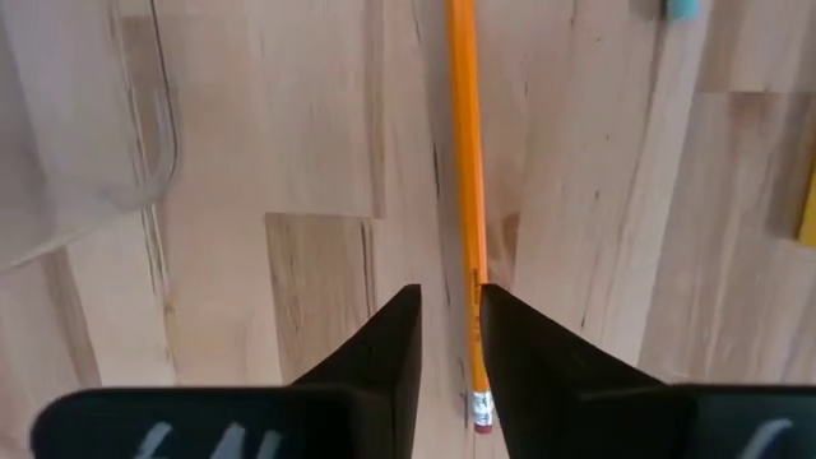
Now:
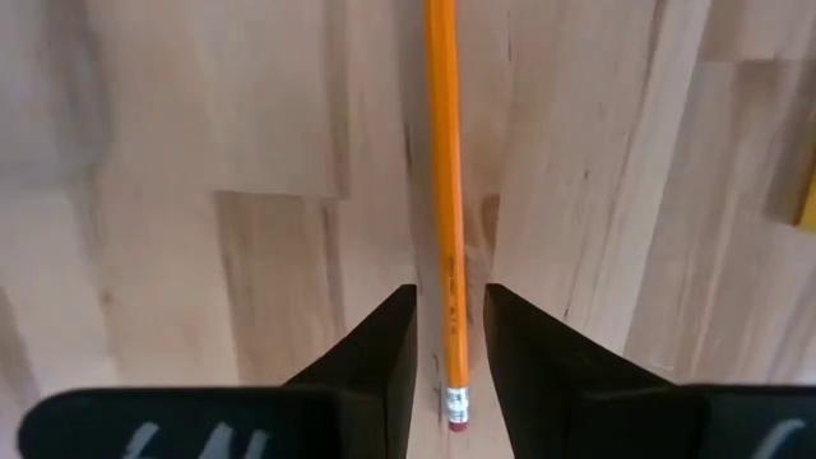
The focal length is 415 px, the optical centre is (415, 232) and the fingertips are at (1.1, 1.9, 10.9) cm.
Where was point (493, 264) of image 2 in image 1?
[514, 277]
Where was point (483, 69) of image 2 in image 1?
[503, 105]
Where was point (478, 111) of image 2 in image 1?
[499, 142]
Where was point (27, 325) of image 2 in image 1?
[96, 332]
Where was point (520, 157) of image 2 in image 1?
[537, 180]
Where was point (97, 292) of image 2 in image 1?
[160, 304]
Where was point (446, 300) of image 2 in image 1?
[471, 309]
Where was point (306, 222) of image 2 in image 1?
[346, 238]
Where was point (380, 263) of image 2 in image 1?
[411, 277]
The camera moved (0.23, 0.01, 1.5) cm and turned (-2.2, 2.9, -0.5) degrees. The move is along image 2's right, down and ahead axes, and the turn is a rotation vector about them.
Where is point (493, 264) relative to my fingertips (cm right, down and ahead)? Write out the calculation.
In image 1: (514, 277)
Lens distortion: small
With the camera's turn undone = (514, 277) rotated by (2.2, -2.9, 0.5) degrees = (491, 261)
Shift in y = 261 − 264 = -3 px, too small to triangulate
Depth ≈ 12.8 cm
Right of the camera = (x − centre x) × depth / focal length = (493 − 415) × 12.8 / 415 = 2.4 cm
Down from the camera = (y − centre y) × depth / focal length = (264 − 232) × 12.8 / 415 = 1.0 cm
From the fingertips = (right, down, depth) − fingertips = (2.4, 1.0, 12.8) − (1.1, 1.9, 10.9) = (1.3, -0.9, 1.9) cm
Between the fingers? no
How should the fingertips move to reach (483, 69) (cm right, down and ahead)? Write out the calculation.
In image 1: (503, 105)
Lens distortion: small
With the camera's turn undone = (503, 105) rotated by (2.2, -2.9, 0.5) degrees = (483, 89)
Shift in y = 89 − 69 = 20 px
Pixels from centre = 89 − 232 = -143 px
Depth = (focal length × move down − pixels from centre × move ahead) / shift = (415 × 0.01 − (-143) × 1.5) / 20 = (4.15 − (-214.5)) / 20 = 218.65 / 20 = 10.9 cm
Right of the camera = (x − centre x) × depth / focal length = (483 − 415) × 10.9 / 415 = 1.8 cm
Down from the camera = (y − centre y) × depth / focal length = (69 − 232) × 10.9 / 415 = -4.3 cm
From the fingertips = (right, down, depth) − fingertips = (1.8, -4.3, 10.9) − (1.1, 1.9, 10.9) = (0.7, -6.2, 0.0) cm
Between the fingers? no
